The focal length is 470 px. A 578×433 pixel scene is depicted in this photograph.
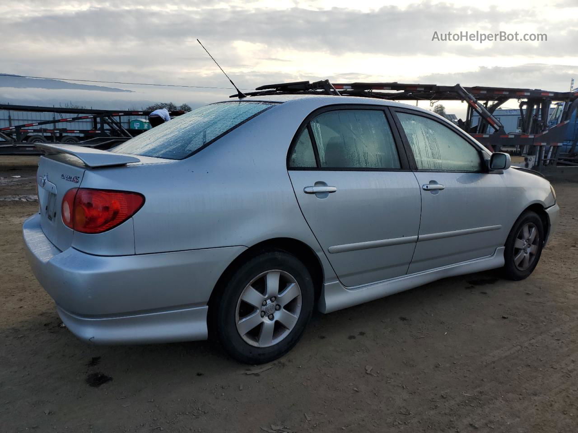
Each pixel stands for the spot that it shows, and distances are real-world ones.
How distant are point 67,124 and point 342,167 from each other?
19.7m

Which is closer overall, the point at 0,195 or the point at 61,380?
the point at 61,380

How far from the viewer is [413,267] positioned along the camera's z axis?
3.40 metres

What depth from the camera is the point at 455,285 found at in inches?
165

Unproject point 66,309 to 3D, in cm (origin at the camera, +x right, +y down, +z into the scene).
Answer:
(-107, 45, 226)

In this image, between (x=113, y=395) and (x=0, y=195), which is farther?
(x=0, y=195)

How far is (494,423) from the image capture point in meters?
2.23

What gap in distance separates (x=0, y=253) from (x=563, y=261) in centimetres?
575

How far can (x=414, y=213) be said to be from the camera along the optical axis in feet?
10.6

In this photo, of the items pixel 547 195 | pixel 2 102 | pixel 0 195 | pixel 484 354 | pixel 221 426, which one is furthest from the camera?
pixel 2 102

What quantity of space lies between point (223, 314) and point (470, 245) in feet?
7.26

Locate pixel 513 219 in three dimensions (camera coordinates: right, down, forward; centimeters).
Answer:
(193, 3, 404)

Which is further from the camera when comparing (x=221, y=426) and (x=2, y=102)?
(x=2, y=102)

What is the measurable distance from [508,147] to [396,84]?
165 inches

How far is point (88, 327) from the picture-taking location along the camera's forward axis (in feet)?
7.31

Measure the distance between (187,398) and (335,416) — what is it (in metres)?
0.76

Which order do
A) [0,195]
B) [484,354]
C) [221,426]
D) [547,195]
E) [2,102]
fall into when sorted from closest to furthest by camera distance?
[221,426] < [484,354] < [547,195] < [0,195] < [2,102]

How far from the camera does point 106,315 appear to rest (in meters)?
2.20

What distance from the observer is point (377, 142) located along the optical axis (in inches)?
125

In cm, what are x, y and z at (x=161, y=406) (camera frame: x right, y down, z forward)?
(-63, 94, 232)

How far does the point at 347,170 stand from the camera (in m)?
2.94

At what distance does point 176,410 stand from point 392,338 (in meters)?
1.49

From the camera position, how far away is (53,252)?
2381 millimetres
